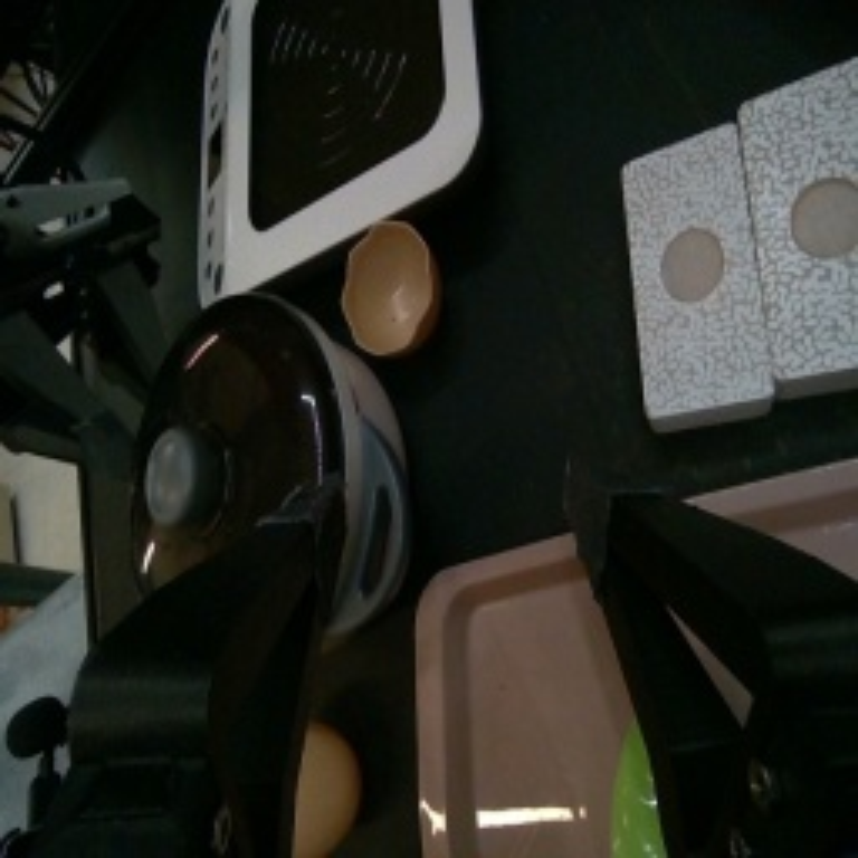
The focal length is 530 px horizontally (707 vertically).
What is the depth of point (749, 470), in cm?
16.9
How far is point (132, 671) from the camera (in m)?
0.07
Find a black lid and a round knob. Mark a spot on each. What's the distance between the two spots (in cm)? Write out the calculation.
Black lid: pixel (242, 413), depth ≈ 18.6 cm
Round knob: pixel (186, 470), depth ≈ 17.8 cm
Difference across the image ≈ 2.2 cm
Depth difference = 18.6 − 17.8 = 0.8 cm
Straight-line distance = √(difference across the image² + depth difference²) = √(2.2² + 0.8²) = 2.3 cm
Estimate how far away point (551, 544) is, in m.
0.19
